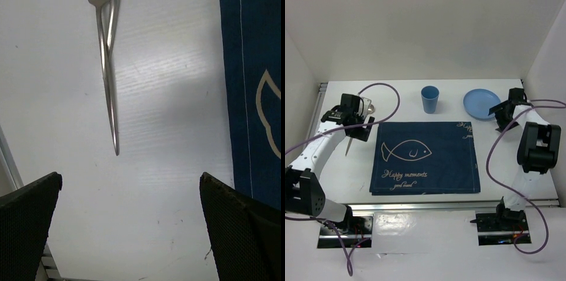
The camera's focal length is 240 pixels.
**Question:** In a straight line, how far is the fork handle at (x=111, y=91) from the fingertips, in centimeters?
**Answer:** Something like 15.7 cm.

